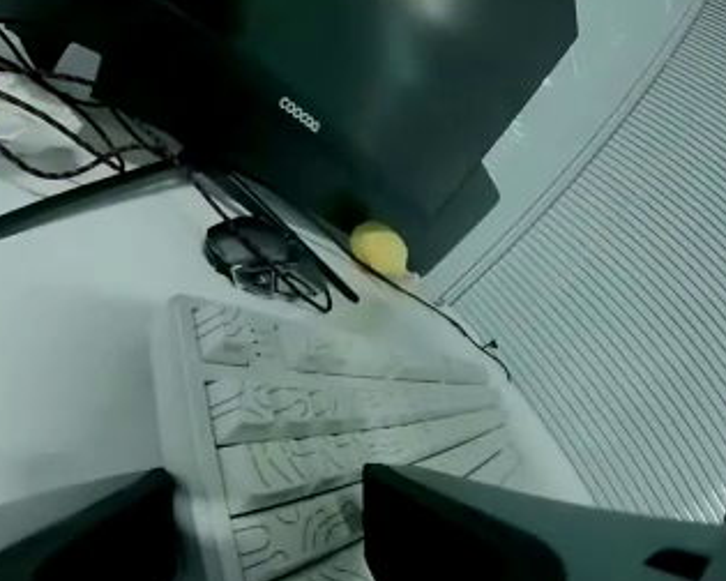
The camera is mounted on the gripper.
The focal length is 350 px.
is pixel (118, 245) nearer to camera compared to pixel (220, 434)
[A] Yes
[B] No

[B] No

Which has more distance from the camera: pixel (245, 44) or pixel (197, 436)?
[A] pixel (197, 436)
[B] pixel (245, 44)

[B] pixel (245, 44)

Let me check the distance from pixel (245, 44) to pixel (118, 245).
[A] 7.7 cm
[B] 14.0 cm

[B] 14.0 cm

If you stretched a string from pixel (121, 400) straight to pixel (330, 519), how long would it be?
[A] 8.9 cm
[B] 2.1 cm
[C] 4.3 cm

[A] 8.9 cm

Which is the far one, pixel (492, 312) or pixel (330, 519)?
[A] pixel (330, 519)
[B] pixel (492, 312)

[B] pixel (492, 312)

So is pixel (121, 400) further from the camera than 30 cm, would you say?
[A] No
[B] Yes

[A] No

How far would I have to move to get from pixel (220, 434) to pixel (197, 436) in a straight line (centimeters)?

0.6 cm

